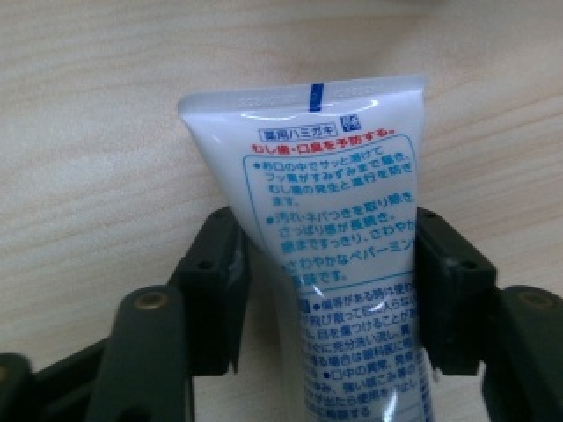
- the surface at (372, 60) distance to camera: 113 millimeters.
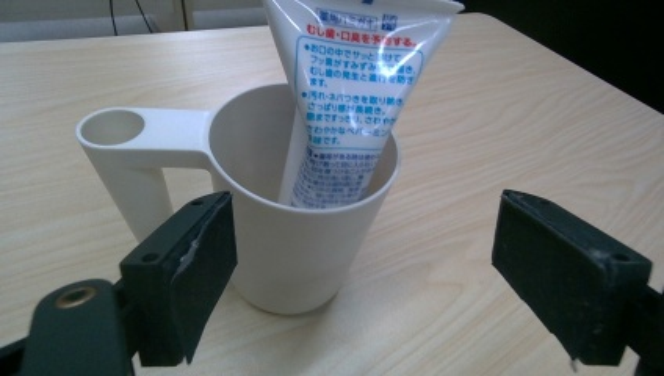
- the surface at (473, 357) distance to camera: 186 millimeters.
